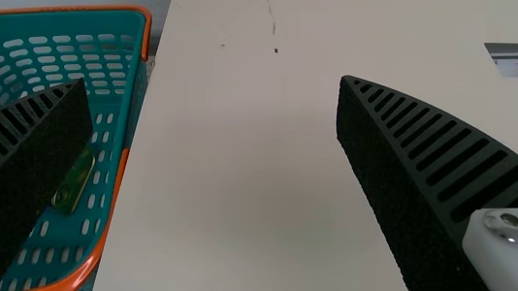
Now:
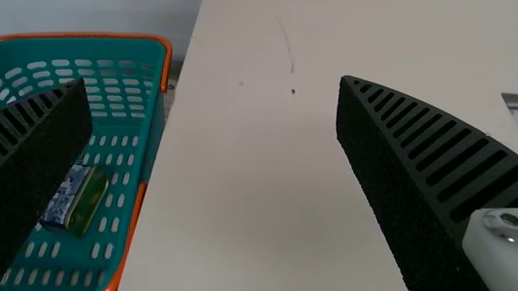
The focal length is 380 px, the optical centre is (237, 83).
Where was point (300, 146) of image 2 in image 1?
[285, 106]
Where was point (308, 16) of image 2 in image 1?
out of view
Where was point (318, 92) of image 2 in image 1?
[302, 52]
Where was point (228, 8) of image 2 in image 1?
out of view
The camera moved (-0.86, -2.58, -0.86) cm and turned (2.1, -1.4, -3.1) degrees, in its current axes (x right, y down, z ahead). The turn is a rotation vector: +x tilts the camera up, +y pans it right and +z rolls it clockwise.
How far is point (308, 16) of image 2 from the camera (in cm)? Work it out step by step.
Match in image 1: out of view, so can't triangulate
Depth ≈ 54.8 cm
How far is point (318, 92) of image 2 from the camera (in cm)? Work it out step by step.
Match in image 1: (302, 52)
Lens distortion: small
Corrected for the turn = (302, 52) rotated by (-2.1, 1.4, 3.1) degrees = (313, 70)
Parallax in y = 70 - 92 = -22 px
Pixels from centre = 70 - 83 = -13 px
Depth = (focal length × move down - pixels from centre × move ahead) / parallax = (380 × (-2.58) - (-13) × (-0.86)) / (-22) = (-980.4 - 11.18) / (-22) = -991.58 / (-22) = 45.1 cm
